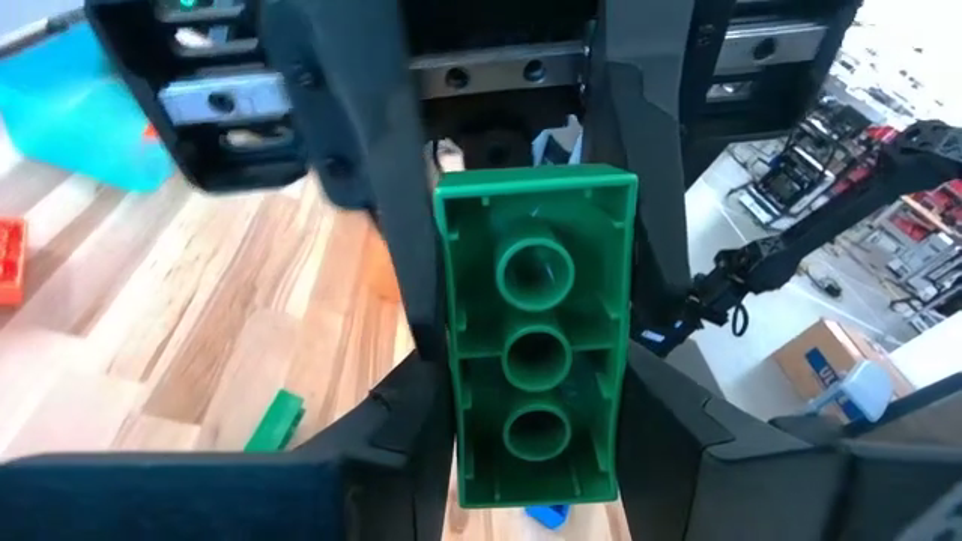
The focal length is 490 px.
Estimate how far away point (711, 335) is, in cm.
291.6
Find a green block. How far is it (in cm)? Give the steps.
Location: (535, 223)
Endpoints: (449, 341), (626, 331)
Apparent span = √((626 - 449)² + (341 - 331)²) = 177 px
Physical span ≈ 3.1 cm
Distance = focal length × physical span / apparent span = 490 × 3.1 / 177 = 8.6 cm
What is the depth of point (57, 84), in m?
0.456
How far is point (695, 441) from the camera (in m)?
0.063
